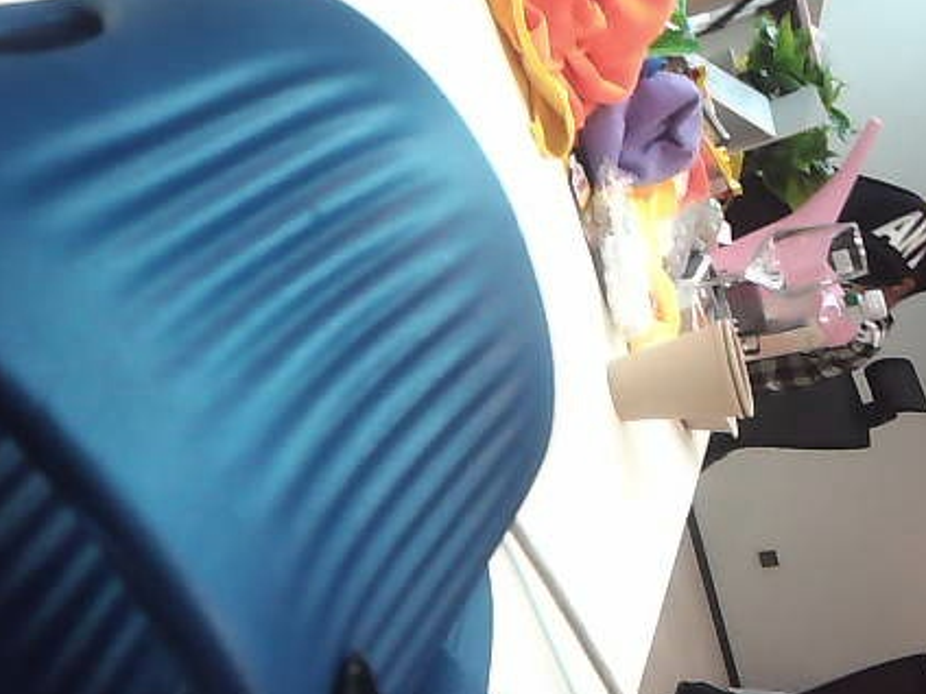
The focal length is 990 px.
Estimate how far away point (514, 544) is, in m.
0.503
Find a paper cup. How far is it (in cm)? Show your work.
Pixel: (691, 376)
Endpoints: (613, 391), (744, 366)
Span in the image = sqrt((744 - 613)^2 + (391 - 366)^2) = 133 px
Real span: about 10.1 cm
Depth = focal length * real span / span in the image = 990 * 10.1 / 133 = 75.2 cm
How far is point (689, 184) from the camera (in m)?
1.193
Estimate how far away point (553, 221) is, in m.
0.748
